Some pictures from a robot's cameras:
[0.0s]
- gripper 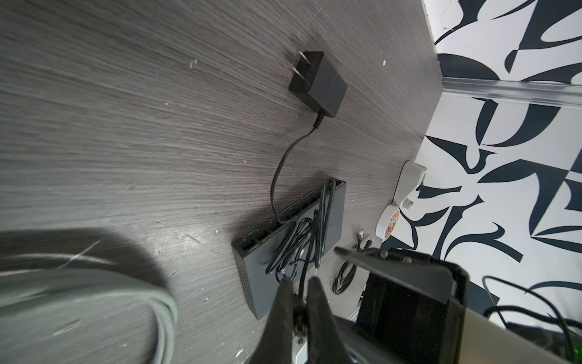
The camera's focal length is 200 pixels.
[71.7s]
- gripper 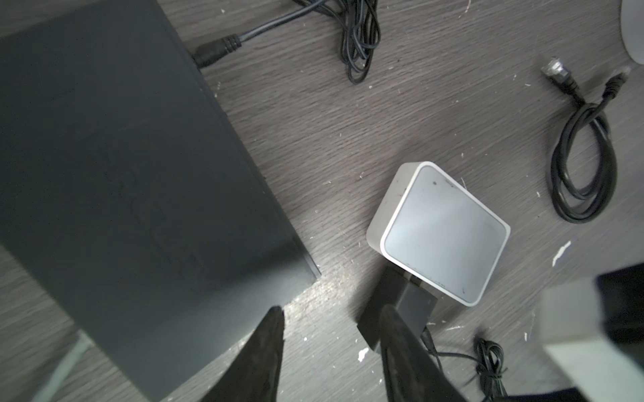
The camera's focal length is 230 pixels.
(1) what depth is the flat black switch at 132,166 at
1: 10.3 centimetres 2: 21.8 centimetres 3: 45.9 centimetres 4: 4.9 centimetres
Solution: 1
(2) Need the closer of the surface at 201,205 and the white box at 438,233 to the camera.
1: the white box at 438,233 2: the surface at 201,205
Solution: 2
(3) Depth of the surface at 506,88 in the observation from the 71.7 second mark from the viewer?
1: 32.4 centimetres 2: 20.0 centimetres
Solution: 2
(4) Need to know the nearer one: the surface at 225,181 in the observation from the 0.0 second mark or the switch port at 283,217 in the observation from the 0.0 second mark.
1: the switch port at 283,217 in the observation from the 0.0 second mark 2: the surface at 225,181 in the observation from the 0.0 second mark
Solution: 2
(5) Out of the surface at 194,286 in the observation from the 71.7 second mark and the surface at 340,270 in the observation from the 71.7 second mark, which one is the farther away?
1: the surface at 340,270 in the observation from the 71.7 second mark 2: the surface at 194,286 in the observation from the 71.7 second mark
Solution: 1
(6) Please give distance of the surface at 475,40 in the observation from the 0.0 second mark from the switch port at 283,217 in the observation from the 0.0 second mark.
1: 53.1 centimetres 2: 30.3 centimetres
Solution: 1
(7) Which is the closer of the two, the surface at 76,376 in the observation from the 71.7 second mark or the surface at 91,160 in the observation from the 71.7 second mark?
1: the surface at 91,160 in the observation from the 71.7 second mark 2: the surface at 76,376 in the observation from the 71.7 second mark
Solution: 1
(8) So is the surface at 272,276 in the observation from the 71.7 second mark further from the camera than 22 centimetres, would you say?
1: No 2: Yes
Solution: 1
